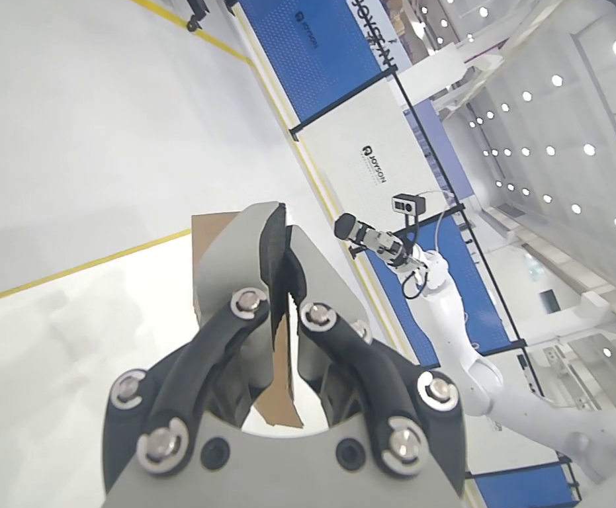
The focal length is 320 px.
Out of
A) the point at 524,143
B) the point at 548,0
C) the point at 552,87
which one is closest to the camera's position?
the point at 548,0

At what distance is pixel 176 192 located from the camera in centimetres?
141.2

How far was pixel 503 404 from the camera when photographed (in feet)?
2.27

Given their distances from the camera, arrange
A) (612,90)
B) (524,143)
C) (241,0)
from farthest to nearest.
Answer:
(524,143) > (612,90) > (241,0)

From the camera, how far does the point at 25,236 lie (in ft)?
2.64

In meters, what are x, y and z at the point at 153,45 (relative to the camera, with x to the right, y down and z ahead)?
(-0.889, -1.205, 1.662)

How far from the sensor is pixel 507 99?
19.417ft

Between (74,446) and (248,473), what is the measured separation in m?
0.32

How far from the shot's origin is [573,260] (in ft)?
18.79

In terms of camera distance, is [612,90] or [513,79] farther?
[513,79]

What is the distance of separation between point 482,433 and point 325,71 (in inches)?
159.08

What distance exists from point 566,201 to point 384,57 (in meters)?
5.04

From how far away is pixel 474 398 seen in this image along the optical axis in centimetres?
70.8

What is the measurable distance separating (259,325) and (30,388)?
298 millimetres

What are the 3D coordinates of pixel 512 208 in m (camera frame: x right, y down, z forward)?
(4.331, -0.958, 6.800)

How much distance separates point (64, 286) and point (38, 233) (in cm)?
75.5

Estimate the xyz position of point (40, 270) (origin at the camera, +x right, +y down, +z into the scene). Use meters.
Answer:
(-0.742, 0.050, 0.817)

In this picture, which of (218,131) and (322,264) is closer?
(322,264)

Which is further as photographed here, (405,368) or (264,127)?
(264,127)

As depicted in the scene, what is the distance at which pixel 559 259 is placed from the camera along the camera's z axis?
19.250 ft

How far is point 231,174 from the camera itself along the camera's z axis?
6.217 ft

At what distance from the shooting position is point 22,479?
22.6 cm

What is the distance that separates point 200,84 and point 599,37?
4924 mm
